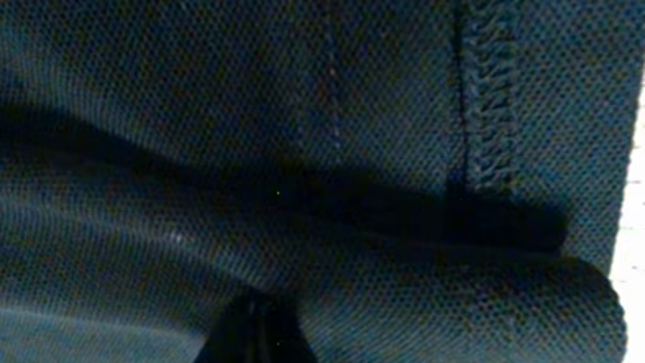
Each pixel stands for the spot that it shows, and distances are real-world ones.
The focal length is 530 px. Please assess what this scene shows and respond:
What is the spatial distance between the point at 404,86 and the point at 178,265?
0.049m

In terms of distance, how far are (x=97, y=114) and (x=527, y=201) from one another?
0.066m

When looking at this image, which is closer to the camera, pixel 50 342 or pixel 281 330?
pixel 281 330

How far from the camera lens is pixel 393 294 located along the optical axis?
0.278 ft

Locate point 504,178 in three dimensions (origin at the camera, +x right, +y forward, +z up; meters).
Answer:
(0.026, 0.079, 0.001)

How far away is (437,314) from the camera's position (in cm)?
8.5

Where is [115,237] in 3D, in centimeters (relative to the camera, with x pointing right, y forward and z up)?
(-3.6, 8.9, -1.0)

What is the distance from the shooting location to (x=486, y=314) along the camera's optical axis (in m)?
0.084

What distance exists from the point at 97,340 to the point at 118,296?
0.056 feet

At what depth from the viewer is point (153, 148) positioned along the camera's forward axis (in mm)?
83

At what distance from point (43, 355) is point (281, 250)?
6.8 centimetres

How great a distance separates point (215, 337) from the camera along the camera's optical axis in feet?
0.256

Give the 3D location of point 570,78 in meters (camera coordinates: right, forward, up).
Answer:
(0.031, 0.071, 0.013)

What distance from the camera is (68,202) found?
0.085 meters

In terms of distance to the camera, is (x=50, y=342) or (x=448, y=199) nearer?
(x=448, y=199)

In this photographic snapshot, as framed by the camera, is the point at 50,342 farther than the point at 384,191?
Yes

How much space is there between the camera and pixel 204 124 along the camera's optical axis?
0.262 ft

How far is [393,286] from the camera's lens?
85 mm

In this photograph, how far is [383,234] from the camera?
8.8 cm
